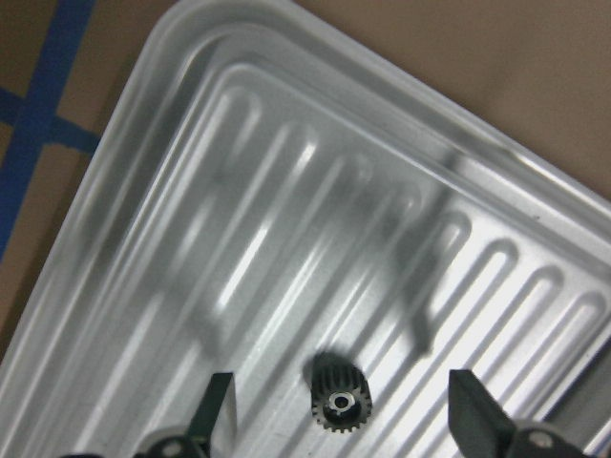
What depth would a depth sensor at the camera report for the point at x=84, y=193 in meters? Return JSON. Answer: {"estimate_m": 0.141}
How much farther than the point at x=213, y=398 is the point at x=118, y=345 from the camera in meters? Return JSON. Answer: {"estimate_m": 0.032}
Depth to the point at x=324, y=163, please. [meters] Return JSON. Answer: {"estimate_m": 0.142}
depth of the point at x=53, y=114
[meters] Return JSON. Answer: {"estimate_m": 0.137}
What's the camera depth reading for the point at x=240, y=239 in meters? Return JSON. Answer: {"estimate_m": 0.148}
How far from the camera would you say the point at x=54, y=365 is in meters? Return JSON. Answer: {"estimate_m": 0.157}
